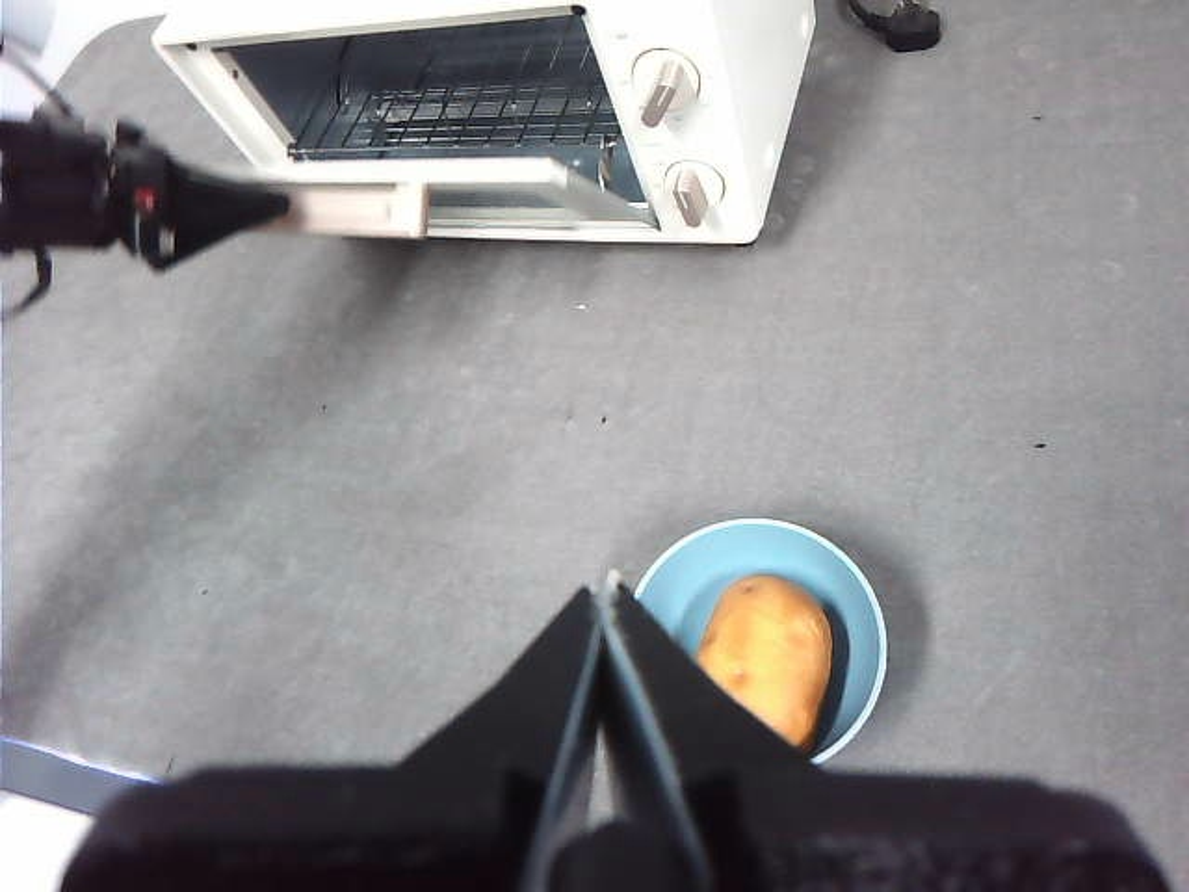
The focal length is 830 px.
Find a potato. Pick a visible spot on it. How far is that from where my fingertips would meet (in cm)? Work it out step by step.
Where the fingertips would meet: at (608, 604), depth ~ 13.4 cm
Potato: at (766, 651), depth ~ 37.7 cm
Ahead = object depth - fingertip depth = 37.7 - 13.4 = 24.3 cm
Right of the fingertips ~ 7.1 cm
Down from the fingertips ~ 6.8 cm
Total distance = sqrt(ahead**2 + right**2 + down**2) = sqrt(24.3**2 + 7.1**2 + 6.8**2) = 26.2 cm
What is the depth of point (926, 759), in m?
0.391
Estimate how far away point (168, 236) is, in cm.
47.8
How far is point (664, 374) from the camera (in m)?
0.536
